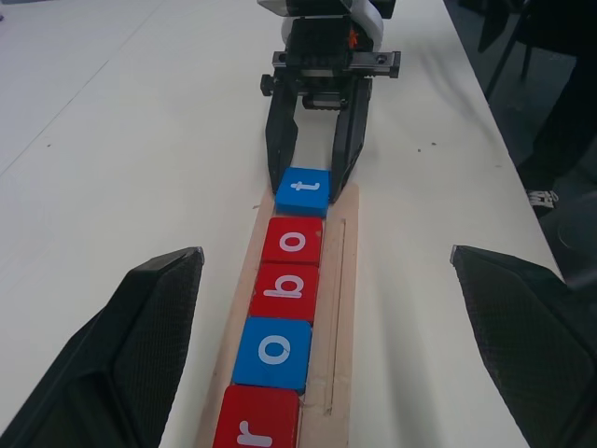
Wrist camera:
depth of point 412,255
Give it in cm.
20.1
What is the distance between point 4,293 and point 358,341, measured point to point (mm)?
204
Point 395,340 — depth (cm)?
17.1
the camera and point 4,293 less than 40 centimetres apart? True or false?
True.
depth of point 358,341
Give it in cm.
17.2
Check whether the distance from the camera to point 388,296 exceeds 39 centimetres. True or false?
False.
